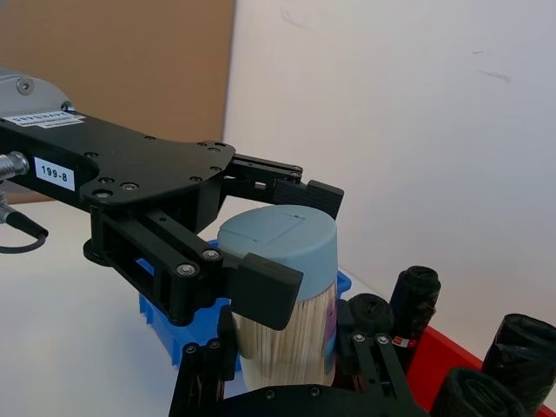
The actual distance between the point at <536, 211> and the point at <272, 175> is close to 14.1 inches.
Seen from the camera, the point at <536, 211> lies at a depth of 14.9 inches.
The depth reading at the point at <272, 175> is 6.8 inches.
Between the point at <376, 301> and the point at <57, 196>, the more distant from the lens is the point at <376, 301>.
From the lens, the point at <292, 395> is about 4.2 inches away.
